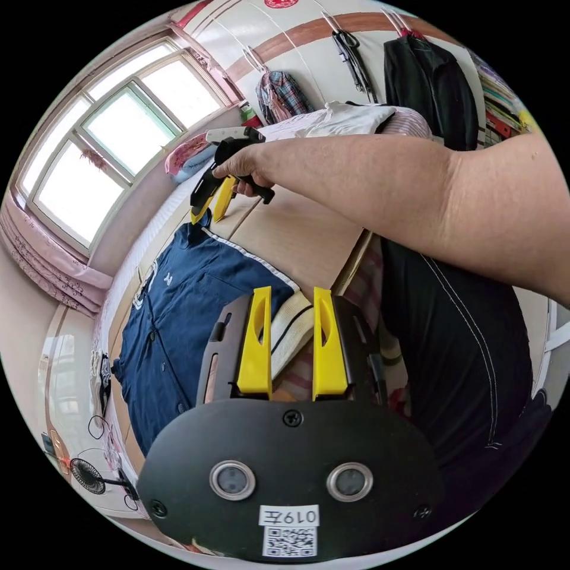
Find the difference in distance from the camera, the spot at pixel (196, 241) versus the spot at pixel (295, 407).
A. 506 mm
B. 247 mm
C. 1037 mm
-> B
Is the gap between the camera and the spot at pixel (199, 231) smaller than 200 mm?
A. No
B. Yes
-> A
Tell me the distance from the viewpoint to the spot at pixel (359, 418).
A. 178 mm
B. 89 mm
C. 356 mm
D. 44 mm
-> D
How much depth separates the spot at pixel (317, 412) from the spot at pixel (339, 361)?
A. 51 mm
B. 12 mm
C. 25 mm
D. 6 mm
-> C
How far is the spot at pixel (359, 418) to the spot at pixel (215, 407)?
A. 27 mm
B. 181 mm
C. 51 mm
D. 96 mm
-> C
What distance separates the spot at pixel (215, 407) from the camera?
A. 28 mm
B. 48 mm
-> B
